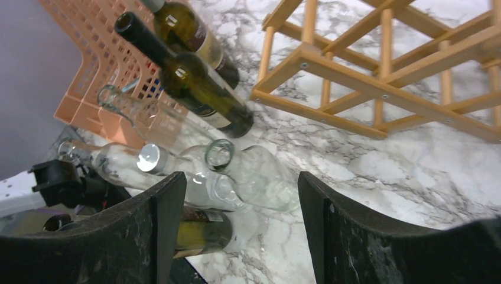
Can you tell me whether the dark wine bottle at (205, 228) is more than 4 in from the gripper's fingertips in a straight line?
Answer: yes
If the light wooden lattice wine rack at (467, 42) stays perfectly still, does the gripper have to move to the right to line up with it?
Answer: yes
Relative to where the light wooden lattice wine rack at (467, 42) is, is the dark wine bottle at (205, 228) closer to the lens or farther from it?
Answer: farther
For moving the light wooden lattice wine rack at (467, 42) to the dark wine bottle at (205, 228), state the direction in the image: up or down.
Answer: down
